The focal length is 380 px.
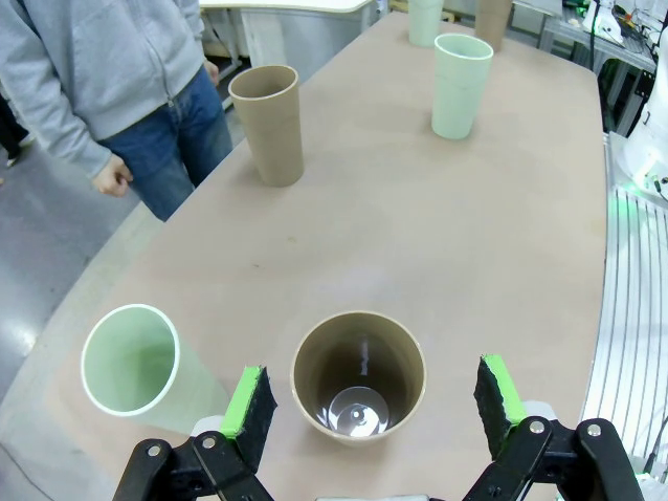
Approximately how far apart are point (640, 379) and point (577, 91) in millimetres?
633

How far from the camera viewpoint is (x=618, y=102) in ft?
6.214

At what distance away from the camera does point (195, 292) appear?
453mm

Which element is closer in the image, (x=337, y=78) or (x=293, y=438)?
(x=293, y=438)

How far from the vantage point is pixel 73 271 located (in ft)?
5.208

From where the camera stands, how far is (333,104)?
26.27 inches

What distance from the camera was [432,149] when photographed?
58.2 centimetres

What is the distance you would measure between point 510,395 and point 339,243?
0.385 metres

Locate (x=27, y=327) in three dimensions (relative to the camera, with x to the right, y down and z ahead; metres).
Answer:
(-1.512, 0.369, 1.408)

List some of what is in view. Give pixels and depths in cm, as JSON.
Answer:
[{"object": "mint cup", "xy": [130, 361], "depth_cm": 29.2}]

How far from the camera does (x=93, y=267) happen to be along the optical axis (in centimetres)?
159.2

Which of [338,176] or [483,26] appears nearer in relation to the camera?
[338,176]

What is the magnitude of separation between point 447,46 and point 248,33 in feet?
6.460

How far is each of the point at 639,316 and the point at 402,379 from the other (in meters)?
0.564

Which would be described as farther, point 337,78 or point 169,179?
point 169,179

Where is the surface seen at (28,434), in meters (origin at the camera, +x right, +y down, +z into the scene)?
(-1.325, 0.784, 1.110)

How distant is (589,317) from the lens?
400 millimetres

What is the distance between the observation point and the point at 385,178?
547 millimetres
